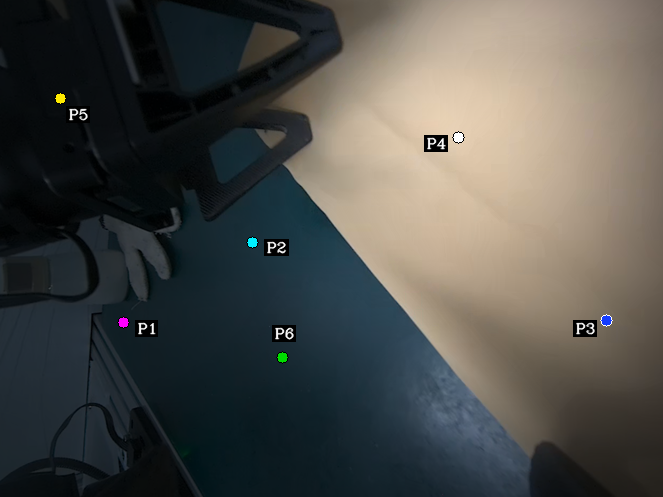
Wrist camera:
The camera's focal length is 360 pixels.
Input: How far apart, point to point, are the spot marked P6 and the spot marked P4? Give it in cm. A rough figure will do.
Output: 17 cm.
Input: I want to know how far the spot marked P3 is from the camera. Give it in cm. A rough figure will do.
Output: 11 cm.
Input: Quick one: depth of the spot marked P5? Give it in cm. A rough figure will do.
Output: 12 cm.
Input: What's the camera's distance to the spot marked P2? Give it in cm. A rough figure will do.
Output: 27 cm.
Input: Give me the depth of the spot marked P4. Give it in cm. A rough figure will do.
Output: 14 cm.
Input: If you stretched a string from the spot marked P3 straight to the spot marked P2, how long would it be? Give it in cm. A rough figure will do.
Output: 22 cm.
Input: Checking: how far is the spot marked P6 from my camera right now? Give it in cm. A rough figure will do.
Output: 24 cm.
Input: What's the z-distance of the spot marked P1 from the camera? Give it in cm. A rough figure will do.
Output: 49 cm.
